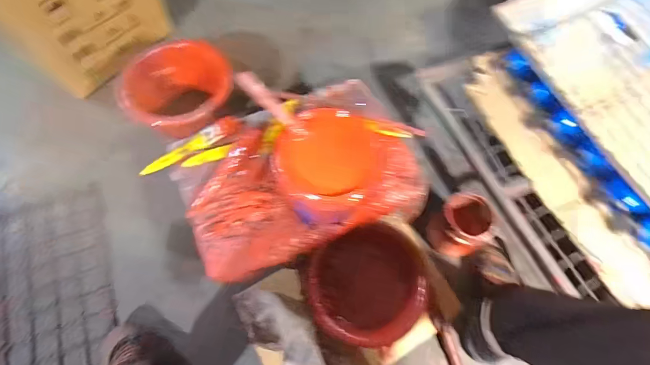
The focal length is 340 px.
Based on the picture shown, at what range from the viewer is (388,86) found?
0.869 meters

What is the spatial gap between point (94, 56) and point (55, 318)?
53.0 cm

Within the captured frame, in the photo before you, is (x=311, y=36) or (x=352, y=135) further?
(x=311, y=36)

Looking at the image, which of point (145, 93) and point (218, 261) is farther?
point (145, 93)

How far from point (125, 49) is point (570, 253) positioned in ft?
3.368

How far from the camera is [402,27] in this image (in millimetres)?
1063

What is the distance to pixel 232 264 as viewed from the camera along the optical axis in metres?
0.521

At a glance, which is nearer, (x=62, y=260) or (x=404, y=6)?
(x=62, y=260)

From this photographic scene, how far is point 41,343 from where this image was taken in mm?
590

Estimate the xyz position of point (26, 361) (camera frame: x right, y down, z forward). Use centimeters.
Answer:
(-50.3, 30.1, 57.4)

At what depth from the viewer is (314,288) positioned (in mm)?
602

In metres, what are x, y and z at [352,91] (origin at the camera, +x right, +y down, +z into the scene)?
(0.053, -0.176, 0.655)

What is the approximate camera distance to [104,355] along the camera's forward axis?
0.576 meters

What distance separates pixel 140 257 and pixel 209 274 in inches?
20.17

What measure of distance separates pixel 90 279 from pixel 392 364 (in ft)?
2.010

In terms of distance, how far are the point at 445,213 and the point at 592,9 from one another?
555 millimetres

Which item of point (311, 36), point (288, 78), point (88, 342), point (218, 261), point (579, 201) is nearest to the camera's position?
point (218, 261)

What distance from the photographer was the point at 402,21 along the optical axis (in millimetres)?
1065

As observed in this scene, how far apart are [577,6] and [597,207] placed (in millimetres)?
421

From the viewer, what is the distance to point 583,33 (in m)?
0.692

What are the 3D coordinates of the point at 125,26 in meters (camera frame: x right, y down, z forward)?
(-0.454, -0.355, 0.775)

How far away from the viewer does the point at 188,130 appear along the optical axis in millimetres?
619

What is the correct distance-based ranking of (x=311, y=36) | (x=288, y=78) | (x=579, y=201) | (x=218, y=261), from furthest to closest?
(x=311, y=36) → (x=288, y=78) → (x=579, y=201) → (x=218, y=261)
